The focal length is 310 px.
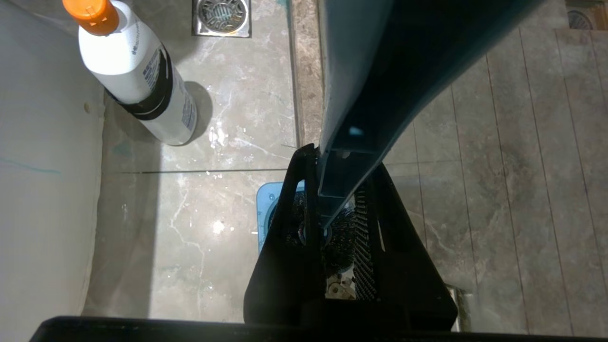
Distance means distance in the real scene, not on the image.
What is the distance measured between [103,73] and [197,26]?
0.296m

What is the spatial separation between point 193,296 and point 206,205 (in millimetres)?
136

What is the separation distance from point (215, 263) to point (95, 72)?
0.304 metres

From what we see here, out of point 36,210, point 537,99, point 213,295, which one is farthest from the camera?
point 537,99

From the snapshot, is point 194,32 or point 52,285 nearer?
point 52,285

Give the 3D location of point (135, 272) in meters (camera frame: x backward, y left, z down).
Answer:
(-0.447, 0.250, 0.146)

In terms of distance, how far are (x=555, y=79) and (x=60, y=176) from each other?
2.786 ft

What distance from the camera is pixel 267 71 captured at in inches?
21.07

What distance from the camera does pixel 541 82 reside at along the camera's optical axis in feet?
1.925

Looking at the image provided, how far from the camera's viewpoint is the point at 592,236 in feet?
1.788

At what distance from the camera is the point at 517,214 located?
53.4 centimetres

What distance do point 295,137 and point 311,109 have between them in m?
0.055

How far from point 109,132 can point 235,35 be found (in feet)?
0.856

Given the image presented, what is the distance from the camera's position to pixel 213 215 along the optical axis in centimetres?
47.8

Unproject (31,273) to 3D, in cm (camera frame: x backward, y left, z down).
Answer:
(-33.8, 30.5, 11.2)

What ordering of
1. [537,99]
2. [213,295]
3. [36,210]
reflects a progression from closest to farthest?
1. [36,210]
2. [213,295]
3. [537,99]

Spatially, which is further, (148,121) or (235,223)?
(235,223)

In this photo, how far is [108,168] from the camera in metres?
0.463

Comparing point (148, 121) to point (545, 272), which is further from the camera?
point (545, 272)

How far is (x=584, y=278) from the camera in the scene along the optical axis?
53.0 centimetres

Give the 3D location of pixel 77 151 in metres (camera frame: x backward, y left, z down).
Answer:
(-0.414, 0.310, -0.029)

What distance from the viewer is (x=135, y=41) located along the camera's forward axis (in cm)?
27.7

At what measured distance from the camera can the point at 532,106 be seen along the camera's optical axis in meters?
0.575
